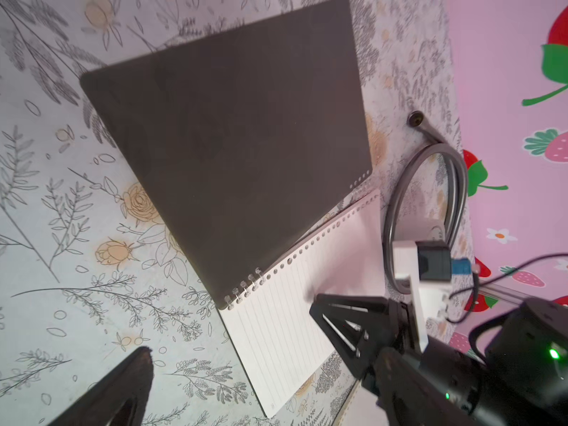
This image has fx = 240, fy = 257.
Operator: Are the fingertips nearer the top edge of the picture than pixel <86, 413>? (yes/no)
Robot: Yes.
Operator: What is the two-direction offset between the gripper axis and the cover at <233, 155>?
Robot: 3.2 centimeters left; 4.2 centimeters up.
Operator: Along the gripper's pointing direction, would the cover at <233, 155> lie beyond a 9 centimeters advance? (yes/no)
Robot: Yes.
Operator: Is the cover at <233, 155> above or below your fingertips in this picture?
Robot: Above.
